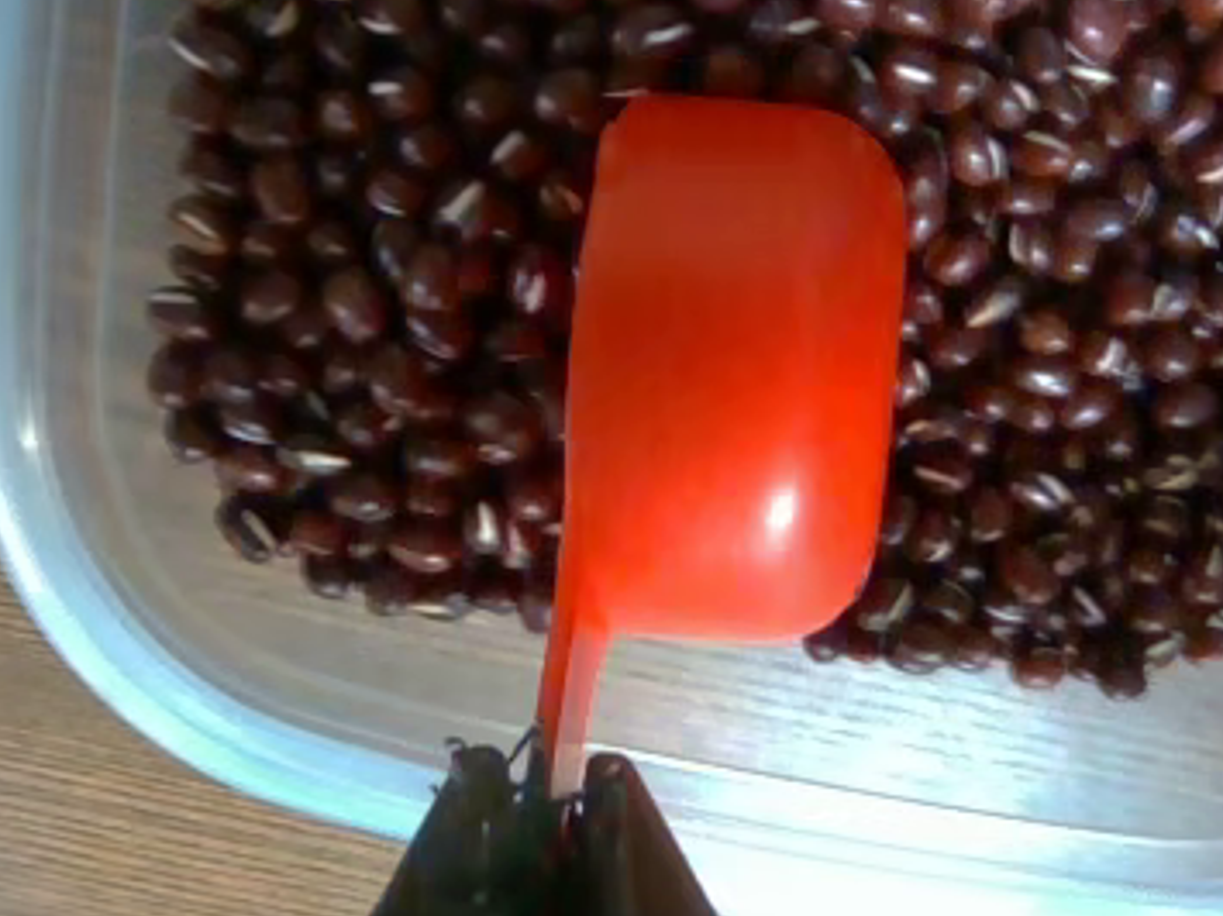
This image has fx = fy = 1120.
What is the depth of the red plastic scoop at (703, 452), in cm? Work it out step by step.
Physical span ≈ 3.7 cm
Edge pixels: (570, 441), (883, 468)
Apparent span = √((883 - 570)² + (468 - 441)²) = 314 px
Depth = focal length · physical span / apparent span = 1120 · 3.7 / 314 = 13.2 cm
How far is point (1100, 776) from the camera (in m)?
0.19
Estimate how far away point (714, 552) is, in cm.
12.3
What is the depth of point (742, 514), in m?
0.12
